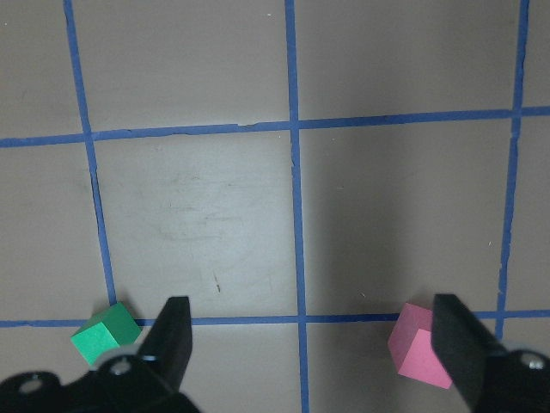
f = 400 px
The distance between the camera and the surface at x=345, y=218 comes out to eighteen inches.
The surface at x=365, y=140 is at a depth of eighteen inches.
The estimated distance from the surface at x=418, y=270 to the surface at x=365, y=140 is seven inches.
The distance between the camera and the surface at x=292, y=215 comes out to eighteen inches.
